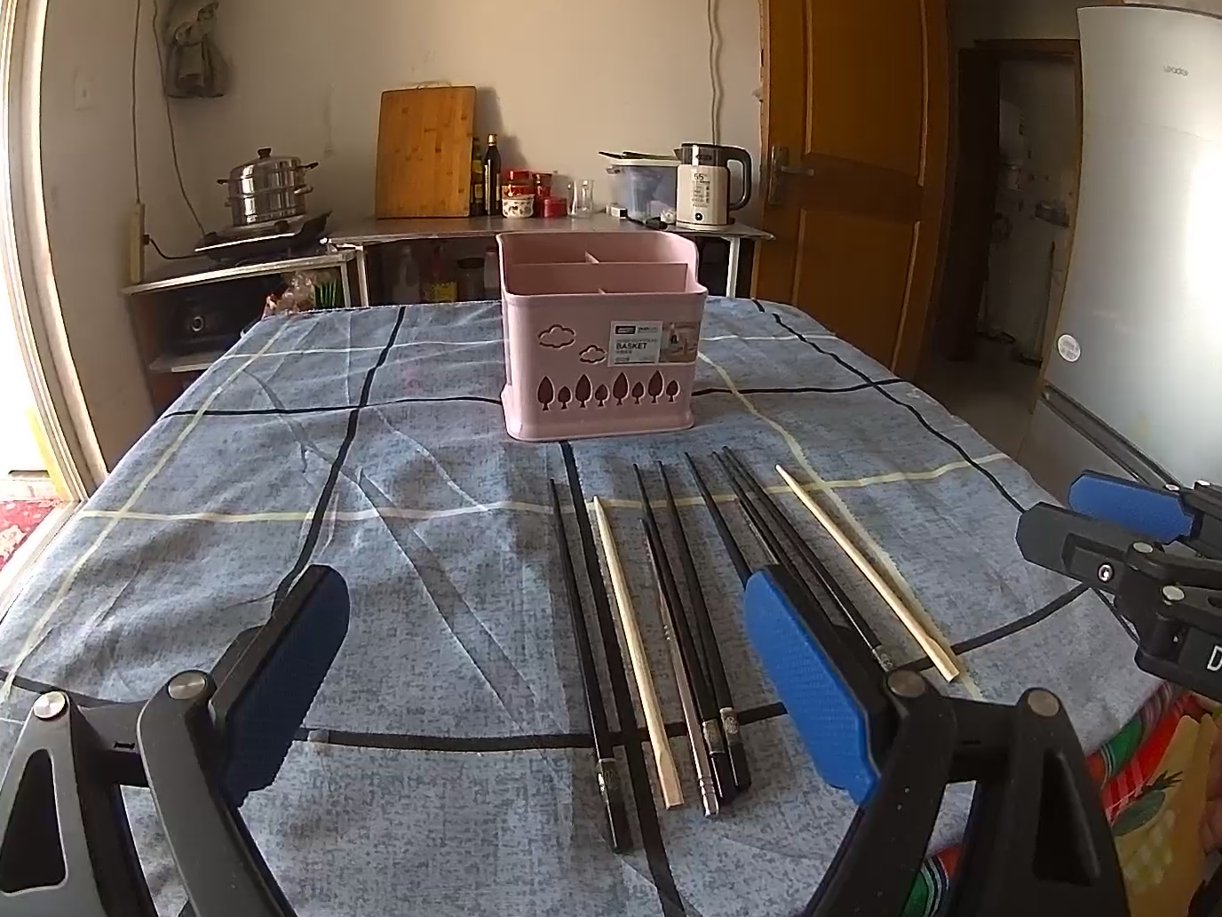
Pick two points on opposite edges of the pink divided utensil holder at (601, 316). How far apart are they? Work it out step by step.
Actual size ≈ 14.2 cm
Edges: (504, 337), (699, 331)
Size in pixels = √((699 - 504)² + (337 - 331)²) = 195 px
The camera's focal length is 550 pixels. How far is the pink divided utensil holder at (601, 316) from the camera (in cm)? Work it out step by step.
Depth = focal length · actual size / size in pixels = 550 · 14.2 / 195 = 40.1 cm
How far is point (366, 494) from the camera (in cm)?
33.6
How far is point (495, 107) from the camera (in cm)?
155.9
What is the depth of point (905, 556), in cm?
27.0
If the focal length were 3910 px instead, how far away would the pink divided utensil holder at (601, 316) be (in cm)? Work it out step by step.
Depth = focal length · actual size / size in pixels = 3910 · 14.2 / 195 = 284.7 cm
